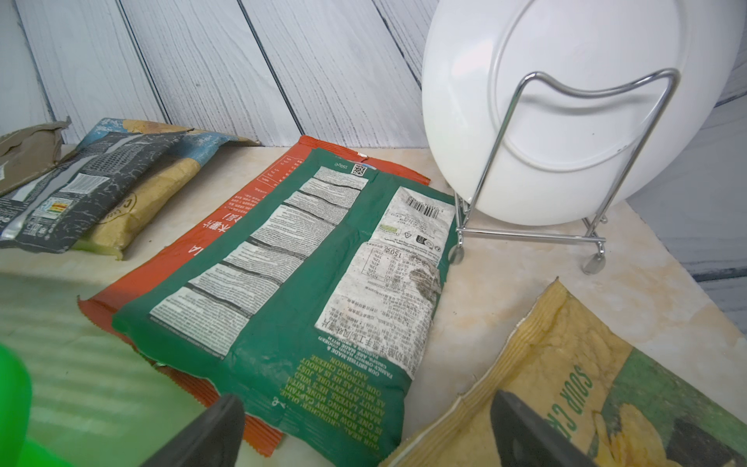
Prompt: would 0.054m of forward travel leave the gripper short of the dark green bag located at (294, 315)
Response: Yes

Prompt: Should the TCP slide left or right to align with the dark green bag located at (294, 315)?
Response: Left

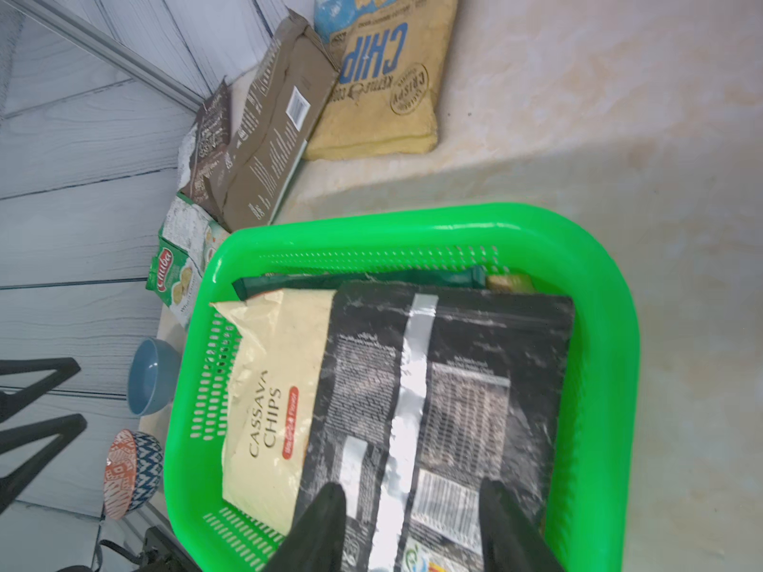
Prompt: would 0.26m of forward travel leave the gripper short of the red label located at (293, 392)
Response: No

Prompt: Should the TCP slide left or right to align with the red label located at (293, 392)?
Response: Left

